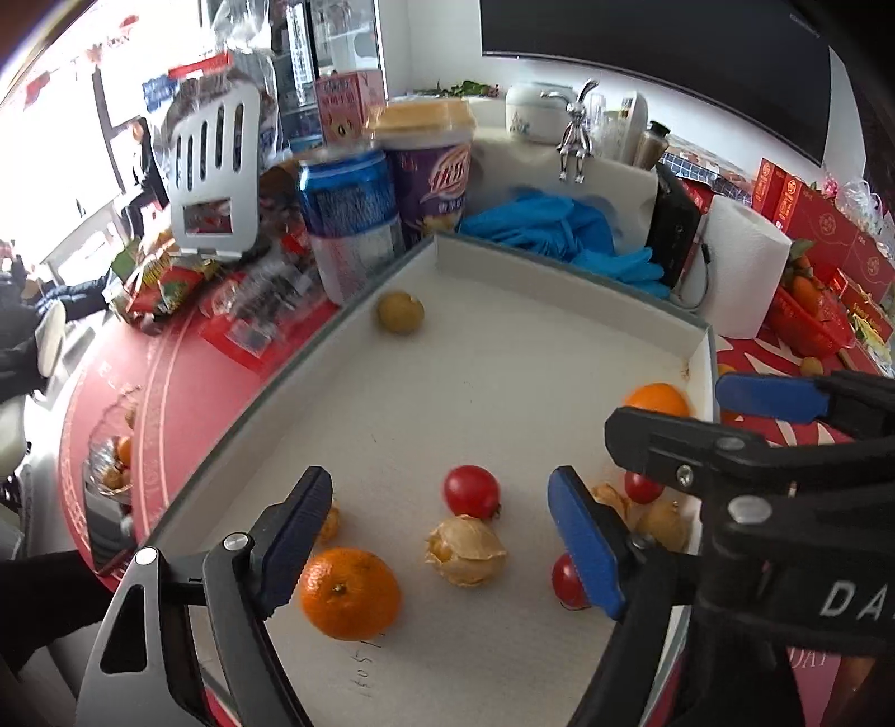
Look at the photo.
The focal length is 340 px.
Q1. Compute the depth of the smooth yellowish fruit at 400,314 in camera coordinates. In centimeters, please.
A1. 20.4 centimeters

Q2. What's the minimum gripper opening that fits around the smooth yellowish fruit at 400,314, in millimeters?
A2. 31 millimeters

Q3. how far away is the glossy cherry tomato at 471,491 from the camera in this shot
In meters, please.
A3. 0.131 meters

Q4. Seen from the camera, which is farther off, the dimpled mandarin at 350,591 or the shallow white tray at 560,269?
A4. the shallow white tray

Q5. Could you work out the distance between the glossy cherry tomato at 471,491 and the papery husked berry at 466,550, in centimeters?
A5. 2.7 centimeters

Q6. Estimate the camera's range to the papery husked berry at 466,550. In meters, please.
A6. 0.110 meters

